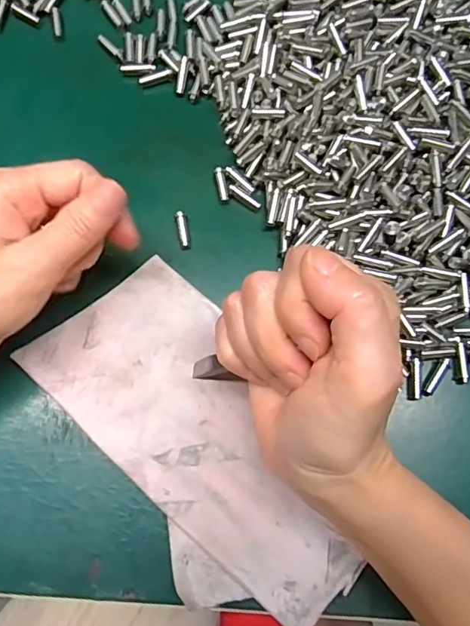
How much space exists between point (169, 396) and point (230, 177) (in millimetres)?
127

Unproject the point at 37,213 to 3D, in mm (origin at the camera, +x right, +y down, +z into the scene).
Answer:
(-85, -43, 219)

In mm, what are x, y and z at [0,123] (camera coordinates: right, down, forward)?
(-140, -113, 302)

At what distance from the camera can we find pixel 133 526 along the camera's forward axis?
244mm

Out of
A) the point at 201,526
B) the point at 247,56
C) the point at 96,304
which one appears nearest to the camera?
the point at 201,526

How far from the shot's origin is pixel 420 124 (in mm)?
283

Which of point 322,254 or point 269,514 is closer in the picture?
point 322,254

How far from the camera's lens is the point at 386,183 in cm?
28.2

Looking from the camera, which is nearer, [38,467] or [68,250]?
[68,250]

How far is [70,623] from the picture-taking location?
0.380 m

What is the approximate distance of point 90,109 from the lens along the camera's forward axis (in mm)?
309

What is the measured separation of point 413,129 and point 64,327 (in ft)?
0.717

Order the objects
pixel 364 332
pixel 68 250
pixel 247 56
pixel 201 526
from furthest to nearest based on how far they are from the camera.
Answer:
pixel 247 56 > pixel 201 526 > pixel 68 250 > pixel 364 332

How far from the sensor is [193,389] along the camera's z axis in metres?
0.259

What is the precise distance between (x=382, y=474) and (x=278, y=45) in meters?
0.252

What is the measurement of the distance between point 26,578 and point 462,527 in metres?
0.191

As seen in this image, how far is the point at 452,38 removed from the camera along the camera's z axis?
0.304m

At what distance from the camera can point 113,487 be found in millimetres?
247

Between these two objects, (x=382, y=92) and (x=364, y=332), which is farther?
(x=382, y=92)

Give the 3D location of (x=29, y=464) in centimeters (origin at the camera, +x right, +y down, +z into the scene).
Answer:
(-10.1, 7.4, 25.0)

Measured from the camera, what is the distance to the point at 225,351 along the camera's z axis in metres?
0.214

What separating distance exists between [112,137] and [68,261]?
0.123 m

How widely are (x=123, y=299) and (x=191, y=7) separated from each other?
0.196m
